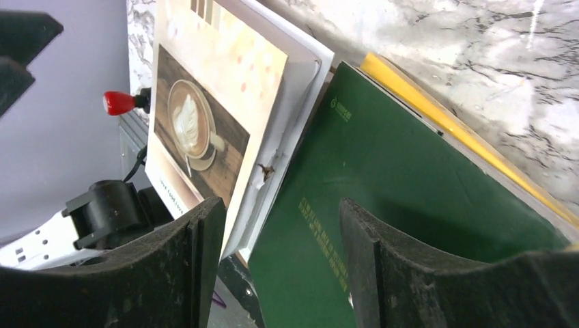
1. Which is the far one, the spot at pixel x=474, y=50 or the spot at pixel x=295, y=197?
the spot at pixel x=295, y=197
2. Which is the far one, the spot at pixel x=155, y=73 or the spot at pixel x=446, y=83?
the spot at pixel x=155, y=73
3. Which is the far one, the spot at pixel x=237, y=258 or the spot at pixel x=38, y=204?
the spot at pixel x=38, y=204
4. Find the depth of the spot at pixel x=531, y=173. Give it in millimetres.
~160 millimetres
